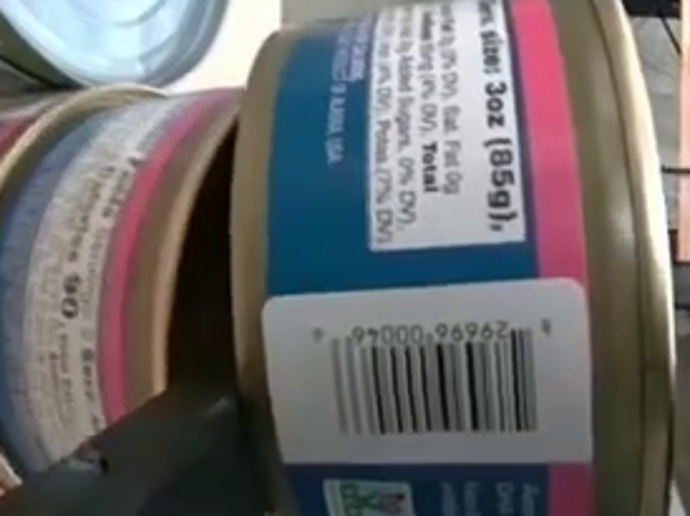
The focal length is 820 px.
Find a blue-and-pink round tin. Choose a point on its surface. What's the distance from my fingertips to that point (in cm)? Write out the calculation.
Where the fingertips would meet: pixel (461, 379), depth ~ 10.9 cm
Blue-and-pink round tin: pixel (449, 283), depth ~ 8.9 cm
Ahead = object depth - fingertip depth = 8.9 - 10.9 = -2.0 cm
Right of the fingertips ~ -0.3 cm
Down from the fingertips ~ -1.4 cm
Total distance = sqrt(ahead**2 + right**2 + down**2) = sqrt((-2.0)**2 + (-0.3)**2 + (-1.4)**2) = 2.5 cm
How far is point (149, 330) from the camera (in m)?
0.11
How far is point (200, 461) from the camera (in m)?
0.08
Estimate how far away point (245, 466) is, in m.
0.09
